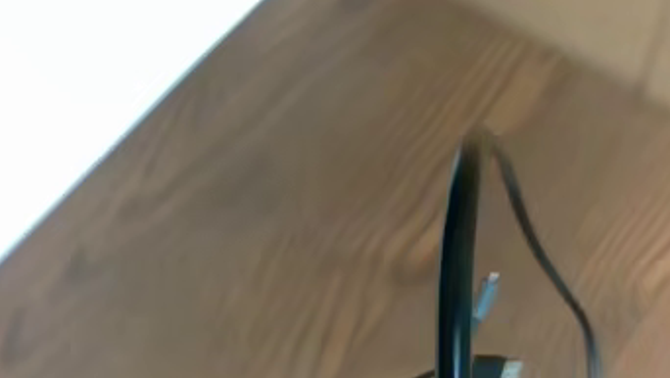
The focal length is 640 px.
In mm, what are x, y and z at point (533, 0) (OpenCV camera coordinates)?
(191, -181, 599)

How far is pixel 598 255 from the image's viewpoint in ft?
1.698

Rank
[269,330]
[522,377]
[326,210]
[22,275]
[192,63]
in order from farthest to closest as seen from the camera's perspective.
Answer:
[192,63], [22,275], [326,210], [269,330], [522,377]

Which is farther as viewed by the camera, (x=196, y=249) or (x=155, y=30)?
(x=155, y=30)

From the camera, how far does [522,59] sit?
0.630 m

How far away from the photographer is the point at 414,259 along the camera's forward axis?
564 millimetres

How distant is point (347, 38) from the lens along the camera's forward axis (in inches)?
27.70

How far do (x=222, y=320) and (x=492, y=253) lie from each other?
0.250 meters

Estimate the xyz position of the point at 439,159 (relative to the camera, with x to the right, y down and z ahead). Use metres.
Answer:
(0.101, -0.028, 0.604)

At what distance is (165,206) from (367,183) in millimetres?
205

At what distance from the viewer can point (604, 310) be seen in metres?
0.496

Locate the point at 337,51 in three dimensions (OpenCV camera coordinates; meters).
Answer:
(0.007, -0.145, 0.699)

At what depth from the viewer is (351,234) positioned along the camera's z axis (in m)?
0.594

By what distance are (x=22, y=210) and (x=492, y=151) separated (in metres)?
0.466

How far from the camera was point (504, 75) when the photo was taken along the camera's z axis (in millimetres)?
627

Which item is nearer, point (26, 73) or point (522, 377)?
point (522, 377)

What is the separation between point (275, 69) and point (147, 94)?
0.447 ft

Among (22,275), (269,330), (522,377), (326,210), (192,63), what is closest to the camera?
(522,377)

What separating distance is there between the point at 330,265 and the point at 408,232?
3.05 inches

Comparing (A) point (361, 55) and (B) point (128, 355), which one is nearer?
(B) point (128, 355)

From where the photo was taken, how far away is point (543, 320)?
507mm

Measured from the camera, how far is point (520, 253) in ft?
1.769

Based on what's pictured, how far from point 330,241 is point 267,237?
0.204 feet
